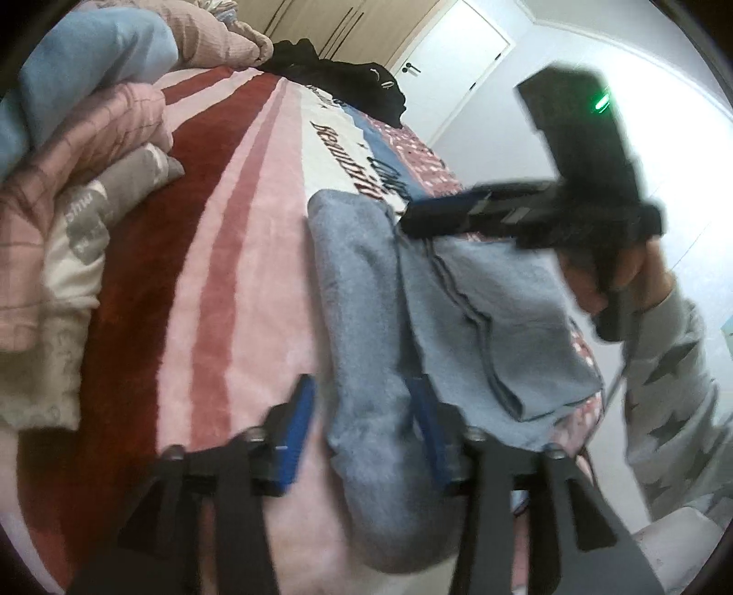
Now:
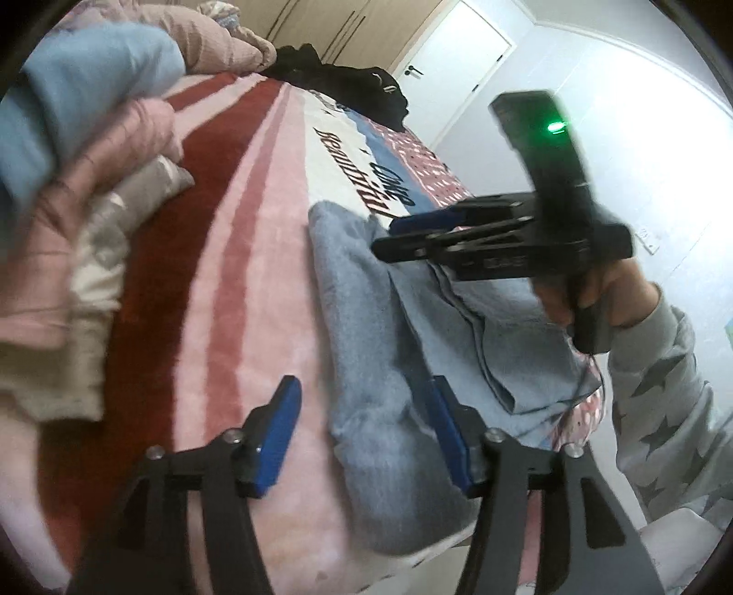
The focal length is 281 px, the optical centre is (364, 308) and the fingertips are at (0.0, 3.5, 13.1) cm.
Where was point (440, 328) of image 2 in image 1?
[443, 329]
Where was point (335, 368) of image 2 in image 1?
[335, 373]
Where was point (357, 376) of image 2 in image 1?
[358, 382]
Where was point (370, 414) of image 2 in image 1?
[372, 424]
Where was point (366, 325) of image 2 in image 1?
[369, 325]
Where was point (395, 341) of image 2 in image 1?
[398, 343]
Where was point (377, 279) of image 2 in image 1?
[383, 274]
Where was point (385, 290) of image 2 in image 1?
[390, 287]
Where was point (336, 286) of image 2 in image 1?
[339, 282]
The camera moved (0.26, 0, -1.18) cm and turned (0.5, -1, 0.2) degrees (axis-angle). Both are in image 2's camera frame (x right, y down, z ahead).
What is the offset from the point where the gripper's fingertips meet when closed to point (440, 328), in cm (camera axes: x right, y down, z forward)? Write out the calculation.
Same point in image 1: (443, 329)
Lens distortion: small
With the camera's turn undone = (443, 329) rotated by (-0.5, 1, -0.2) degrees = (448, 331)
Disparity in x = 448 - 440 = 8 px, too small to triangulate
Depth by eye ~ 17.0 cm
Right of the camera = (x - centre x) * depth / focal length = (440 - 364) * 17.0 / 281 = 4.6 cm
Down from the camera = (y - centre y) * depth / focal length = (328 - 308) * 17.0 / 281 = 1.2 cm
Offset = (right, down, depth) - fingertips = (4.6, 1.2, 17.0) - (0.0, 3.5, 13.1) = (4.6, -2.3, 3.9) cm
If I closed now, would that point be between the fingertips? no
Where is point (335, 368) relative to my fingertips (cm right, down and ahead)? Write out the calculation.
Same point in image 1: (335, 373)
Lens distortion: small
With the camera's turn undone = (335, 373) rotated by (-0.5, 1, -0.2) degrees = (340, 376)
Disparity in y = 376 - 368 = 8 px, too small to triangulate
Depth by eye ~ 13.2 cm
Right of the camera = (x - centre x) * depth / focal length = (335 - 364) * 13.2 / 281 = -1.4 cm
Down from the camera = (y - centre y) * depth / focal length = (368 - 308) * 13.2 / 281 = 2.8 cm
Offset = (right, down, depth) - fingertips = (-1.4, 2.8, 13.2) - (0.0, 3.5, 13.1) = (-1.4, -0.7, 0.1) cm
If I closed now, would that point be between the fingertips? yes
